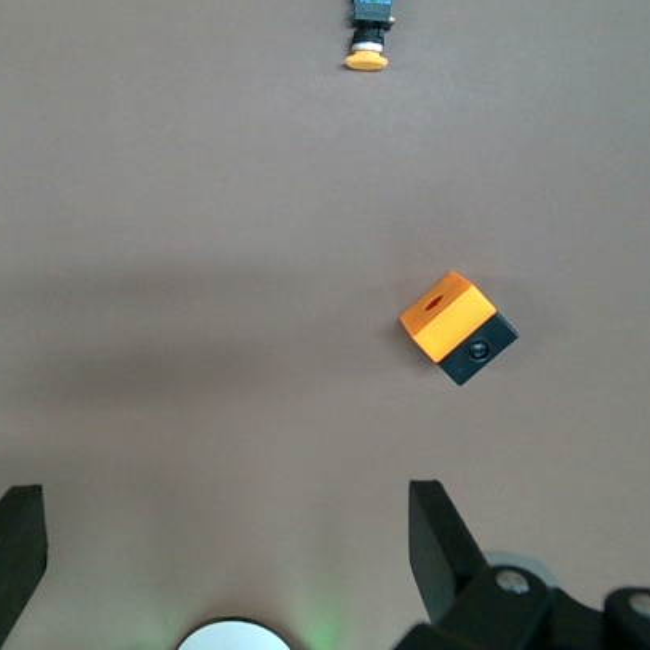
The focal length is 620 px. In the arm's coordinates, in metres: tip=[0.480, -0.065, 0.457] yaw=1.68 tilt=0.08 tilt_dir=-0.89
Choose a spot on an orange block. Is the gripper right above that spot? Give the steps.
Orange block: pixel (457, 327)
Spot straight below the gripper: (283, 255)
Offset right in the picture ≈ 0.157 m
Offset up in the picture ≈ -0.056 m
Picture right, in the arm's axes = (cos(yaw), sin(yaw)) = (cos(1.68), sin(1.68)) = (-0.109, 0.994)
Picture up, in the arm's axes = (-sin(yaw), cos(yaw)) = (-0.994, -0.109)
Move = offset right × picture right + offset up × picture up = 0.157 × (-0.109, 0.994) + (-0.056) × (-0.994, -0.109) = (0.039, 0.162) m
Target = tip + move = (0.480, -0.065) + (0.039, 0.162) = (0.519, 0.097) m
Distance to move = √(0.039² + 0.162²) = 0.167 m
Lined up (within 0.02 m)? 0.167 ≥ 0.02, so no
